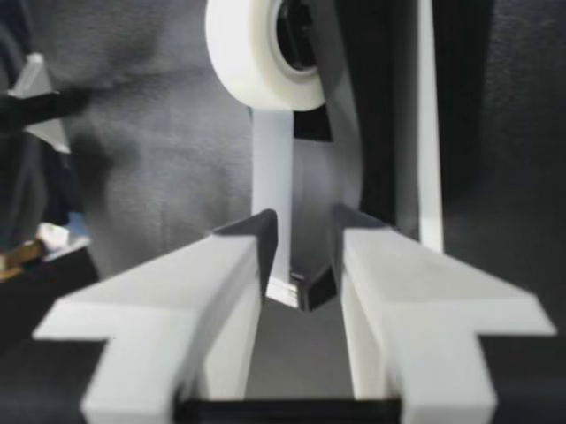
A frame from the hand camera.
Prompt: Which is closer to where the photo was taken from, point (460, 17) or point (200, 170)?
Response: Point (460, 17)

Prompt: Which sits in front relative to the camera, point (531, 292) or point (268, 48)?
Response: Point (268, 48)

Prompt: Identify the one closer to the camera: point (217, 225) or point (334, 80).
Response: Point (334, 80)

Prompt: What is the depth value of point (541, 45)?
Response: Around 16.8 cm

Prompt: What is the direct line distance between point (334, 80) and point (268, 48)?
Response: Around 2.2 cm

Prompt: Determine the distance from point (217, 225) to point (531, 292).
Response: Around 17.4 cm

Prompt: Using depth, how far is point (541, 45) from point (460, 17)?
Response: Around 2.8 cm

